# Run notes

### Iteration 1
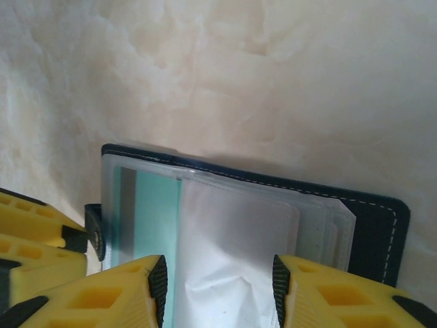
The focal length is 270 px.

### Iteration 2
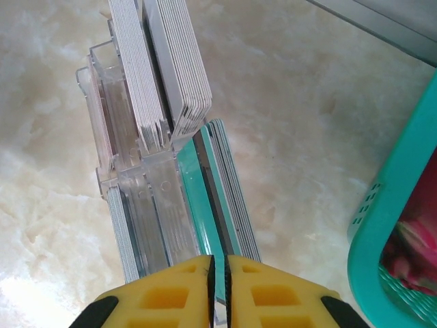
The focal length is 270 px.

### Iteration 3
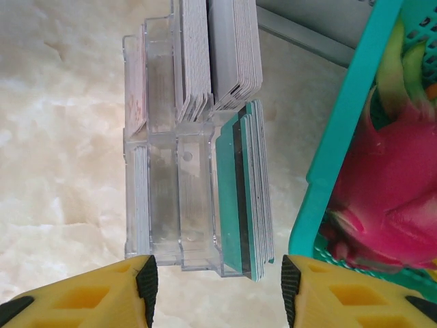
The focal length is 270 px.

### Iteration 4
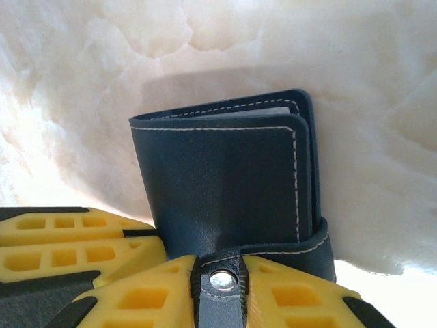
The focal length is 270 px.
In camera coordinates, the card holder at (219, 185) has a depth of 9.2 cm.
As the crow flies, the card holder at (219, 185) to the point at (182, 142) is 2.0 cm.
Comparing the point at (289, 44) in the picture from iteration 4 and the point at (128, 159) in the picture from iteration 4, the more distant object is the point at (128, 159) in the picture from iteration 4.
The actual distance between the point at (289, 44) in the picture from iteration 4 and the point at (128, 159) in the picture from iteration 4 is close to 10.0 cm.
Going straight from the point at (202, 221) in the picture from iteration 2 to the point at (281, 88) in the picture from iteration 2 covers 16.4 cm.
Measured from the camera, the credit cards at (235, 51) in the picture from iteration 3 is 14.5 cm away.
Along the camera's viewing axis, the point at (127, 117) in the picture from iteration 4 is 13.5 cm out.
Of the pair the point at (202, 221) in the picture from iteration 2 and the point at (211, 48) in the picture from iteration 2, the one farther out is the point at (211, 48) in the picture from iteration 2.
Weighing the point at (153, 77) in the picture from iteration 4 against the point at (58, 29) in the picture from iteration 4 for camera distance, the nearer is the point at (153, 77) in the picture from iteration 4.
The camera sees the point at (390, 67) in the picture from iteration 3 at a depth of 22.1 cm.
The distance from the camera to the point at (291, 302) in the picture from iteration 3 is 8.4 cm.
